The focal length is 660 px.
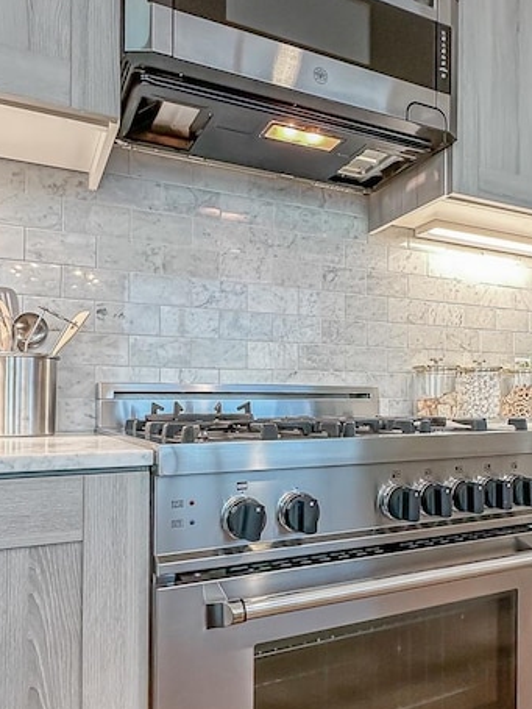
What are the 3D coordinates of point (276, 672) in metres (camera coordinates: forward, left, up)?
(1.06, -0.02, -0.53)

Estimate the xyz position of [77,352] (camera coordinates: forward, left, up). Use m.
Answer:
(1.61, 0.46, 0.00)

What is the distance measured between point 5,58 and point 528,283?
1.80 metres

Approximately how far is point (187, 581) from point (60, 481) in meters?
0.25

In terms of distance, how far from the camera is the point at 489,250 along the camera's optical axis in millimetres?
2256

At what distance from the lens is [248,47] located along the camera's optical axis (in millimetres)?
1425

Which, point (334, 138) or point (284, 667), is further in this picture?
point (334, 138)

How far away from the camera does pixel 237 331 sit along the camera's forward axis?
70.9 inches

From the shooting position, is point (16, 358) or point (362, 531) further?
point (16, 358)

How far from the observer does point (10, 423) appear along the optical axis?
138 centimetres

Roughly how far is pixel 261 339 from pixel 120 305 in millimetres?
393

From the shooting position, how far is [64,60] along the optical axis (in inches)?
50.3

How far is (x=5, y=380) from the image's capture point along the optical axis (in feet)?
4.58

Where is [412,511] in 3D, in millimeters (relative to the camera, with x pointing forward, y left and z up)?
(1149, -262, -282)

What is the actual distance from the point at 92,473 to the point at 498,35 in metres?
1.59

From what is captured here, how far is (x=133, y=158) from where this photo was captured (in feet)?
5.66

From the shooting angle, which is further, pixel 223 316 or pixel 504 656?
pixel 223 316

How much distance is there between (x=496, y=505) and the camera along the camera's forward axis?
1257 mm

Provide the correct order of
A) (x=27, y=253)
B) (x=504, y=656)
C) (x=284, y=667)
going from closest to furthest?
1. (x=284, y=667)
2. (x=504, y=656)
3. (x=27, y=253)

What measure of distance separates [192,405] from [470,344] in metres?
1.01

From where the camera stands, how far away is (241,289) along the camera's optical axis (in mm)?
1818

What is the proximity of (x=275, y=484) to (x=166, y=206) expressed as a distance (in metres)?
0.95

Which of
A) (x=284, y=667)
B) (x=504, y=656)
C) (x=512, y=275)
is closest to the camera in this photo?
(x=284, y=667)
